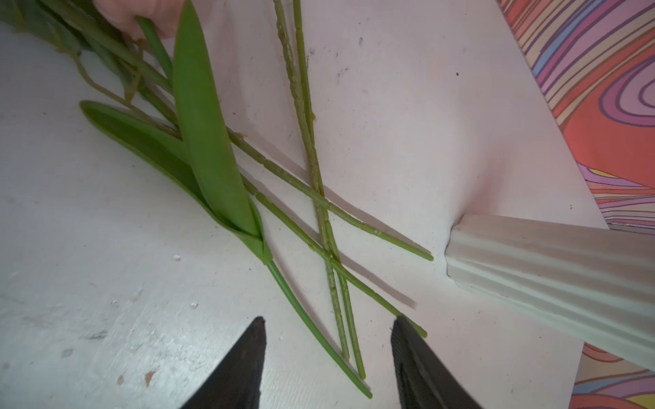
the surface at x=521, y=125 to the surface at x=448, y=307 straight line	10 inches
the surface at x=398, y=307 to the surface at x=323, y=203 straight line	5 inches
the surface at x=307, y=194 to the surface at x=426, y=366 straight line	4 inches
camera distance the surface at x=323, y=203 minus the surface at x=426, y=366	4 inches
